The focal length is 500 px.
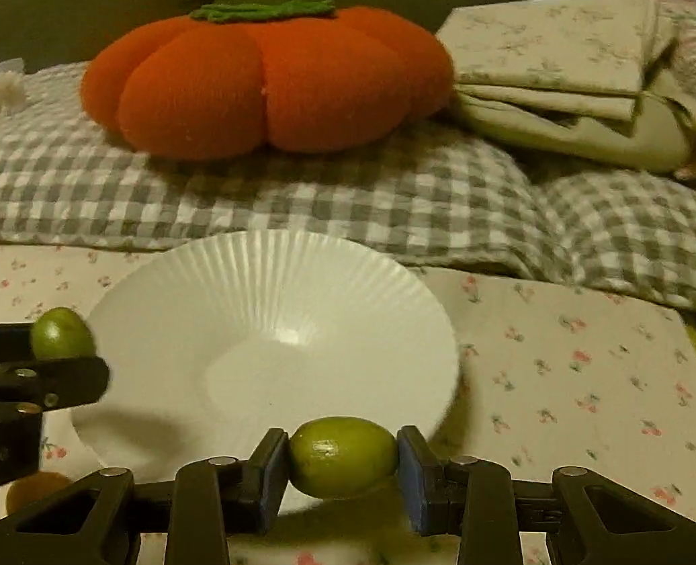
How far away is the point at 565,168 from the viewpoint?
0.499m

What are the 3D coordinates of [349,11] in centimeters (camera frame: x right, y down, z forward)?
(0.2, -26.7, 44.2)

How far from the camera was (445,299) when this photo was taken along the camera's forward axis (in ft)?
1.076

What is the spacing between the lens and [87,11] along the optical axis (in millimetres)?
767

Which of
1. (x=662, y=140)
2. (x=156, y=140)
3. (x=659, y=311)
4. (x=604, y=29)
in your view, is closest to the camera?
(x=659, y=311)

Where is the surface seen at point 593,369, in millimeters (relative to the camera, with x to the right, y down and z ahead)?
(157, 53, 290)

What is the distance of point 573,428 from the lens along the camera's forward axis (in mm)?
258

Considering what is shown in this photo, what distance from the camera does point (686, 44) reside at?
0.427 meters

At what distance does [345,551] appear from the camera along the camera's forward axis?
0.660 ft

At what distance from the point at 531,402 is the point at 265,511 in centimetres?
22.3

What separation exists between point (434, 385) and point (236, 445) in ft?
0.339

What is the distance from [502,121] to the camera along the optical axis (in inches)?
19.11

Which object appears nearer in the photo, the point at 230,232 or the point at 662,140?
the point at 230,232

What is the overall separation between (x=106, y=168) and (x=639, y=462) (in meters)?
0.455

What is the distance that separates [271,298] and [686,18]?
1.862 ft

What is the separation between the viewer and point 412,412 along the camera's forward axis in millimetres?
230

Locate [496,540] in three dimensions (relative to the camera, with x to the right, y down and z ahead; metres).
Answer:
(0.022, 0.038, 0.066)

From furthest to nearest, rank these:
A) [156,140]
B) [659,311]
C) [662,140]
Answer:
[662,140], [156,140], [659,311]

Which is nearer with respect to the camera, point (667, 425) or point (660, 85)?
point (667, 425)

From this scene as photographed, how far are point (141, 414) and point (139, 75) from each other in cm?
26.6

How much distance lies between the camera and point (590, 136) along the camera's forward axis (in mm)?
440

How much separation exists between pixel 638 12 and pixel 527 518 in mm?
591
